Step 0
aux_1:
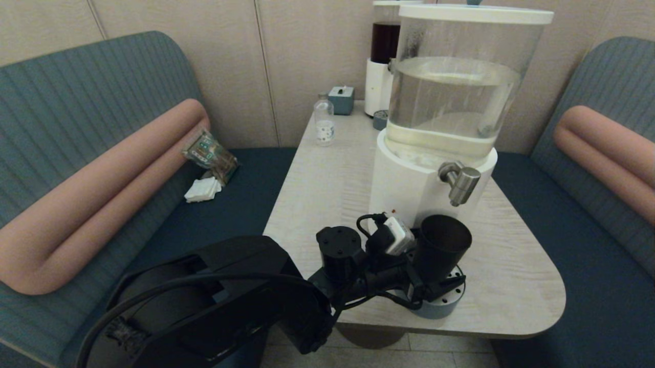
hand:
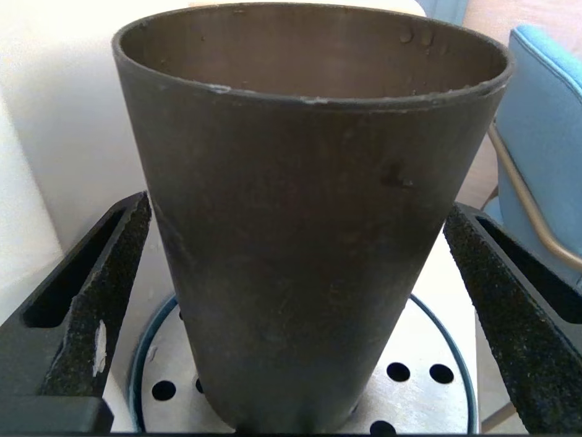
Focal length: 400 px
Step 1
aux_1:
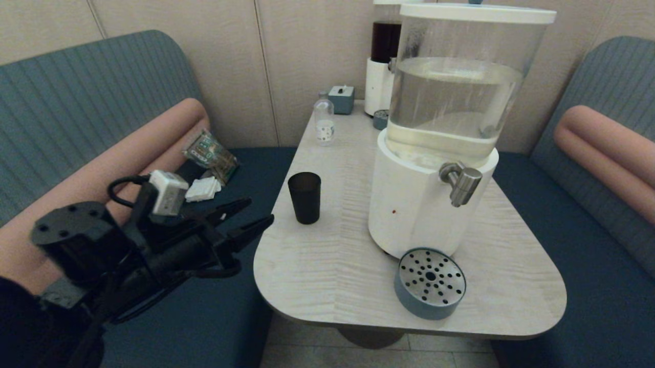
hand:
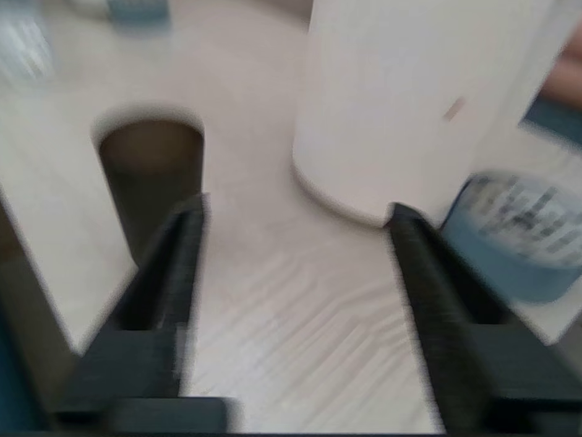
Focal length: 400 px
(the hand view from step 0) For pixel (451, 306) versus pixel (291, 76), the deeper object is pixel (451, 306).
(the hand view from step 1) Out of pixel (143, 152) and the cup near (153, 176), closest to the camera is the cup near (153, 176).
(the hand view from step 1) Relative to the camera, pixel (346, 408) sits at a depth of 282 mm.
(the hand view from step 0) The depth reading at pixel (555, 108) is 635 mm.
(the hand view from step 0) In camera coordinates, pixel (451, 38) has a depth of 115 mm.
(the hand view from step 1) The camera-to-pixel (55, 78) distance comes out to 621 mm.
